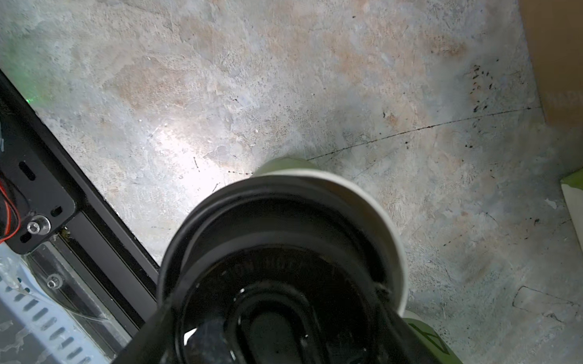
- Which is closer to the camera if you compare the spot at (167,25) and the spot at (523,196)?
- The spot at (167,25).
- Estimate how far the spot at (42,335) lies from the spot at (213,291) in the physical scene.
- Approx. 26.0 cm.
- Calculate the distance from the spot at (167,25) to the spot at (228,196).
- Approx. 15.6 cm.
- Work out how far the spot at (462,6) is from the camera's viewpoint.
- Approx. 18.8 cm.
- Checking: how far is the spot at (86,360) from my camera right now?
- Approx. 23.8 cm.
